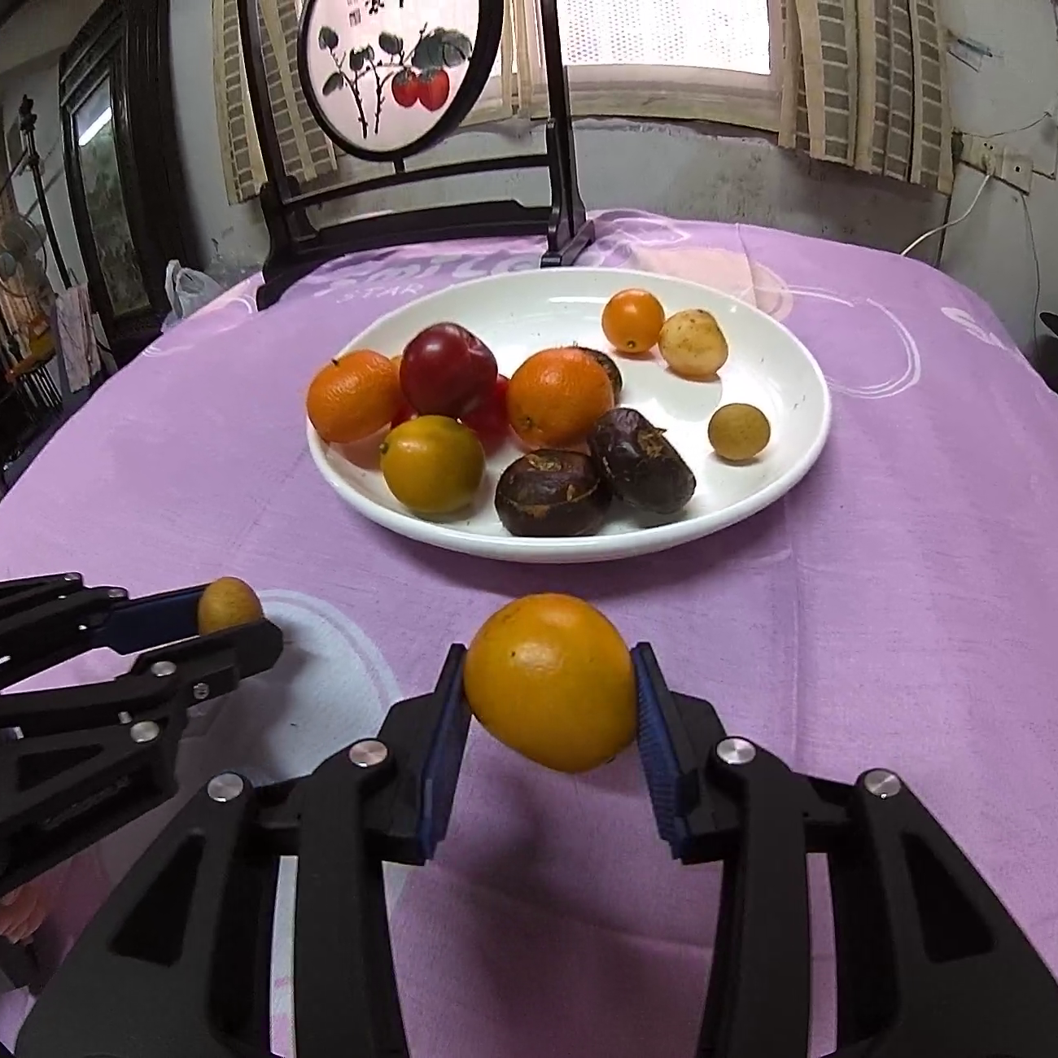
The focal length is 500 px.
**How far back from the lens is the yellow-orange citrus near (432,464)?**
174 mm

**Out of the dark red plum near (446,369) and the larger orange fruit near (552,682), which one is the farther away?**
the dark red plum

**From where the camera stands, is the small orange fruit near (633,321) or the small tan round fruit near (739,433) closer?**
the small tan round fruit

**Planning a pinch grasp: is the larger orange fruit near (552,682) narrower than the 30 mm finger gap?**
no

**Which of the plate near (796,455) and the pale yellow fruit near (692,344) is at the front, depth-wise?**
the plate

